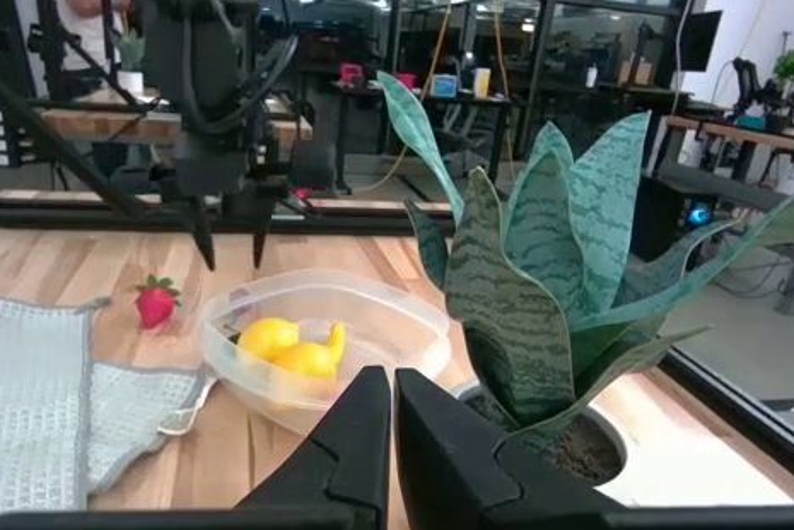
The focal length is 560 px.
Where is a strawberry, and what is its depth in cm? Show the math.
Location: (157, 300)
Edges: (157, 277), (157, 325)
Size in the image = 325 - 277 = 48 px
Actual size ≈ 4.4 cm
Distance = focal length * actual size / size in the image = 560 * 4.4 / 48 = 51.3 cm
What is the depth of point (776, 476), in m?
0.371
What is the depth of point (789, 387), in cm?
228.3
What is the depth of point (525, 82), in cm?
398.0
